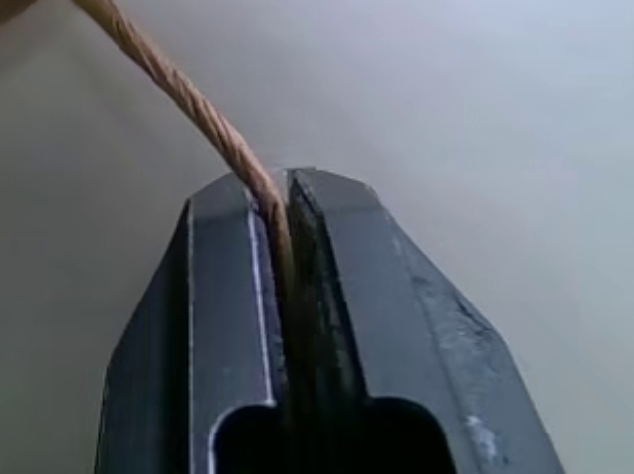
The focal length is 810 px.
From the lens, point (415, 1) is about 14 cm away.
Seen from the camera, of point (438, 212) and point (325, 370) the further one is point (438, 212).
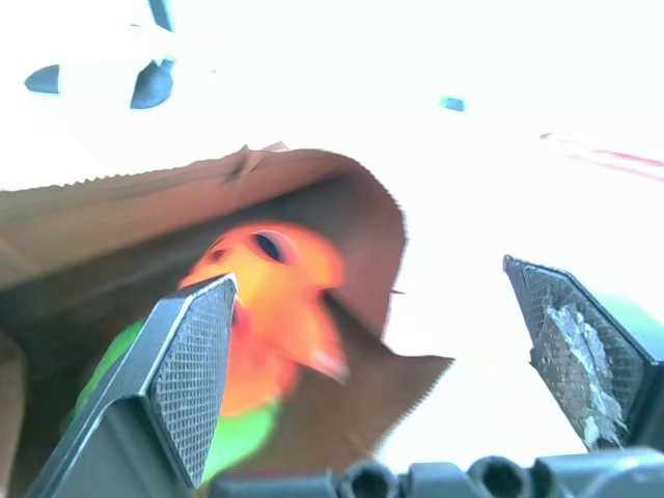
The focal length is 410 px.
From the lens, point (172, 308) is about 8 cm away.
Seen from the camera, of point (137, 367) and point (130, 98) the further one is point (130, 98).
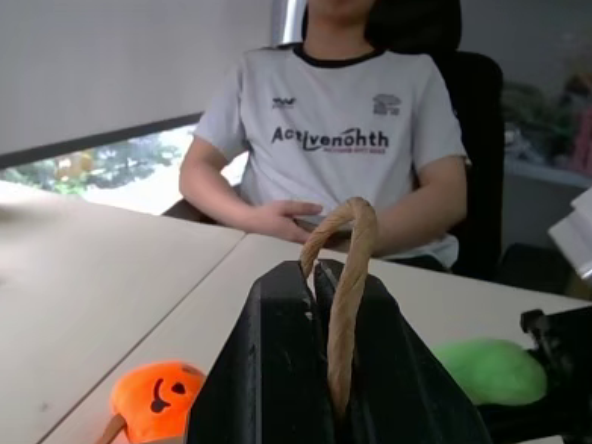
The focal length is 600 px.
From the lens, point (330, 317) is about 7 cm away.
Seen from the camera, of point (382, 372) and the white printed tee at pixel (332, 144) the further one is the white printed tee at pixel (332, 144).
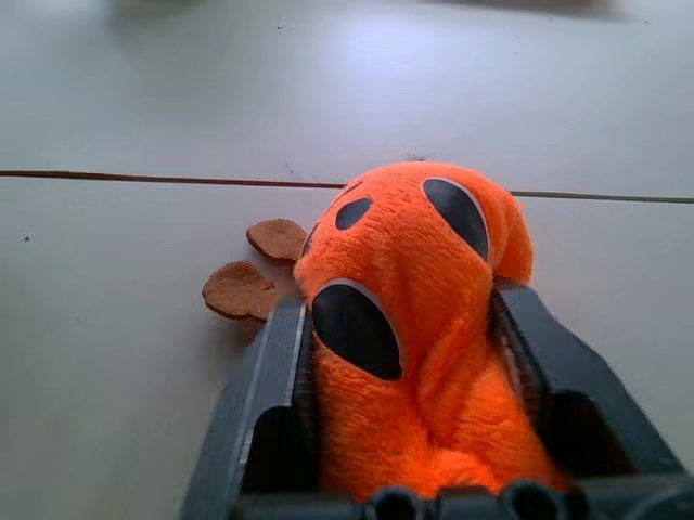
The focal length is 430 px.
From the lens, the orange plush toy at pixel (418, 314) is about 8 cm away.
Seen from the camera, of point (307, 154) and point (569, 381) the further one is point (307, 154).
